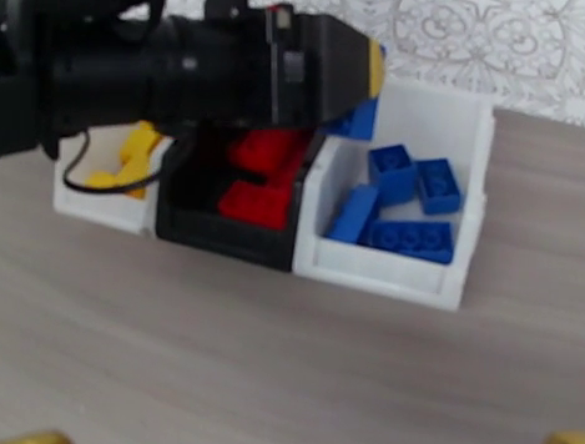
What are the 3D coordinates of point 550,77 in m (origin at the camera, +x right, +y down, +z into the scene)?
(0.277, -0.155, 0.495)

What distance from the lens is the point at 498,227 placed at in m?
0.413

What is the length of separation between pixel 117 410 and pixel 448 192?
0.313 meters

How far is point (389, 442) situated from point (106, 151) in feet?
1.228

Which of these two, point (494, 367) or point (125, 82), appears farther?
point (494, 367)

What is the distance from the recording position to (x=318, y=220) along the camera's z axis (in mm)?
374

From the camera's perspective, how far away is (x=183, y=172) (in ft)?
1.383

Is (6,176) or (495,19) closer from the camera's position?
(495,19)

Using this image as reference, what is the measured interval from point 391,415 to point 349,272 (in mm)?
103

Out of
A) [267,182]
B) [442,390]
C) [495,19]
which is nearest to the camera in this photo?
[442,390]

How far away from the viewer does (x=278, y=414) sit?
0.331 m

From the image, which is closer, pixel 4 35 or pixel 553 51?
pixel 4 35

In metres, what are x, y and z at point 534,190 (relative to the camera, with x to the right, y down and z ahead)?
(0.219, -0.028, 0.436)

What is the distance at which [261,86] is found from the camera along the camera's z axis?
0.254 metres

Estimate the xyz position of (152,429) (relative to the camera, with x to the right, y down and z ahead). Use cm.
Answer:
(-9.8, 14.4, 33.1)

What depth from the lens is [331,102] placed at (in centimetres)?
26.9

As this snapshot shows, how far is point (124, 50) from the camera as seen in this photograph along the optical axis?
223 millimetres

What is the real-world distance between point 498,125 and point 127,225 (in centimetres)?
37.3

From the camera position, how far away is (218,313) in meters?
0.392

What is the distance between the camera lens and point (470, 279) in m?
0.383

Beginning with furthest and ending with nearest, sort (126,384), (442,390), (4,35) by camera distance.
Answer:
(126,384)
(442,390)
(4,35)

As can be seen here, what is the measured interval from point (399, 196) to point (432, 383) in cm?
16.1
